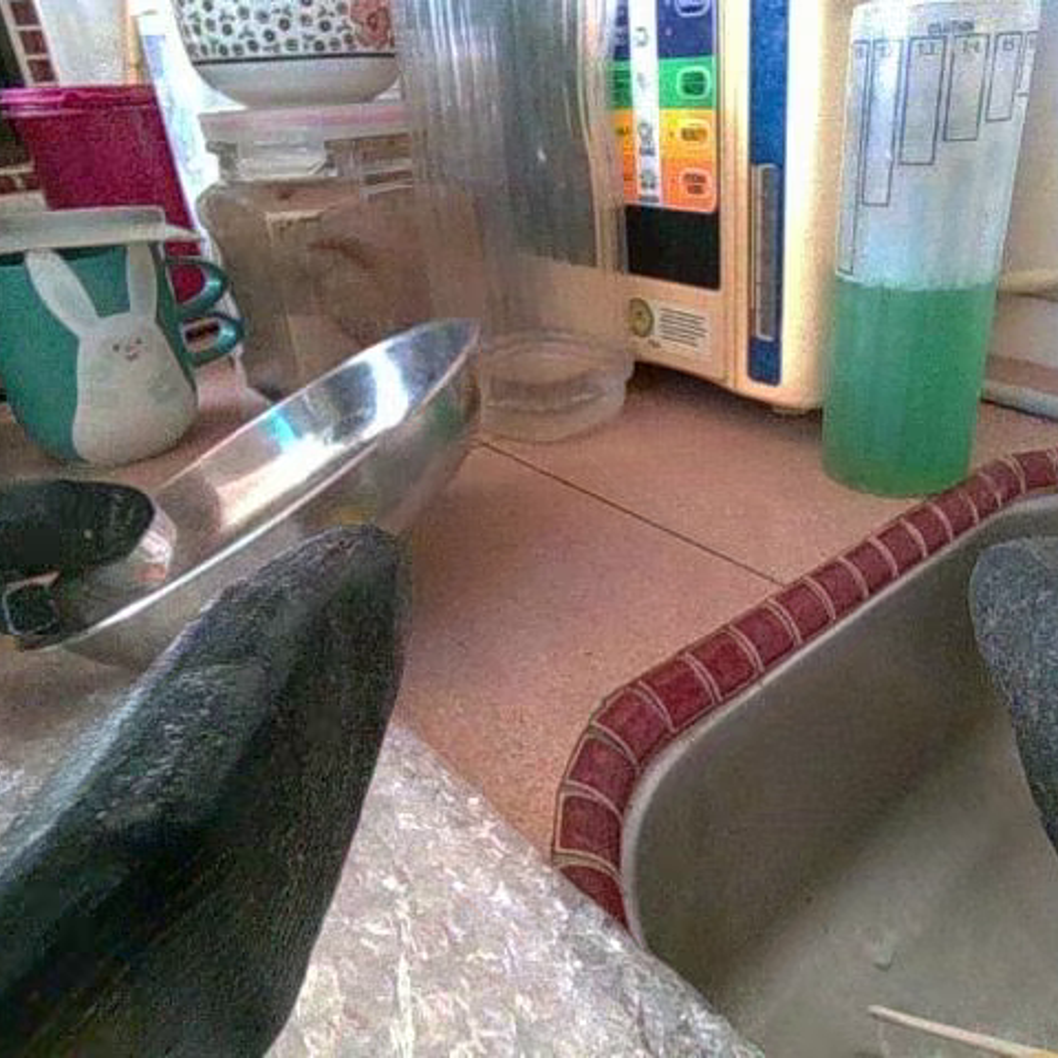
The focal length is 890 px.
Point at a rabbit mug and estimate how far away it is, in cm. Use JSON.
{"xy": [82, 325], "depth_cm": 38.0}
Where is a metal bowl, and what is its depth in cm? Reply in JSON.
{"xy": [278, 463], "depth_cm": 34.8}
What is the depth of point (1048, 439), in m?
0.40
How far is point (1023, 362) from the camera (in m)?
0.48
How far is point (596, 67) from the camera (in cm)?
37.8
